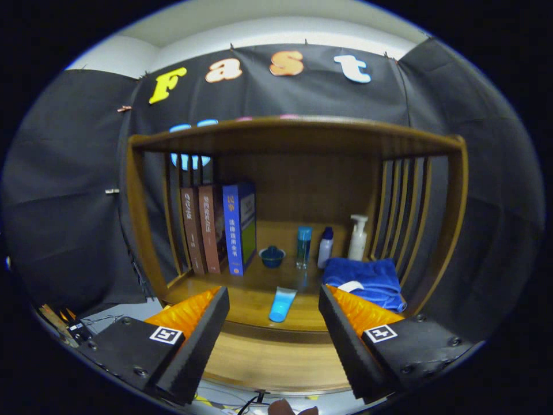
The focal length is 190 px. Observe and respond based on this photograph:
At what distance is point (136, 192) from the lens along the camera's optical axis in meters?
0.272

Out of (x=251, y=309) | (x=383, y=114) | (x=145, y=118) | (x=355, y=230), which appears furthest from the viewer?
(x=145, y=118)

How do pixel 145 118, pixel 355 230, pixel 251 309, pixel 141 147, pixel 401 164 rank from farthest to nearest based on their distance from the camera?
pixel 145 118, pixel 355 230, pixel 401 164, pixel 251 309, pixel 141 147

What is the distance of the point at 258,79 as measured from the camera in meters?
0.806

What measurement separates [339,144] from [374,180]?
0.900 ft

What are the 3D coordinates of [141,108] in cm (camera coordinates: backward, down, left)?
(-88.3, -82.1, 93.9)

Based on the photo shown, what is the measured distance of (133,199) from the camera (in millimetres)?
266

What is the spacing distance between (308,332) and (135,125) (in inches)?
59.59

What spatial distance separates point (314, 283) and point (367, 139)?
39.9 centimetres

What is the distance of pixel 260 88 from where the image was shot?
813 mm

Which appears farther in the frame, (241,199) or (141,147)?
(241,199)

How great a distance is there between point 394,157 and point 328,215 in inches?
11.07

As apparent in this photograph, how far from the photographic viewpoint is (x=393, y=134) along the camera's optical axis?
188 mm

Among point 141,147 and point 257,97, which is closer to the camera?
point 141,147

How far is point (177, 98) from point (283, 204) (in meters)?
1.036

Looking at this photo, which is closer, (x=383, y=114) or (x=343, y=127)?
(x=343, y=127)

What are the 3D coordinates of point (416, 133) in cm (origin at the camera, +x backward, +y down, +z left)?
(-17.1, -11.0, -17.7)

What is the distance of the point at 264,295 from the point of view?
0.397 metres

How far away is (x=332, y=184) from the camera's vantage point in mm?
553

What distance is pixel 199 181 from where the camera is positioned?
0.497m

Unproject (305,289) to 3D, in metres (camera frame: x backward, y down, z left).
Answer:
(-0.420, 0.229, -0.072)

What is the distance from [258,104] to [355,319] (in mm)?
1019

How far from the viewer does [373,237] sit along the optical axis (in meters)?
0.539
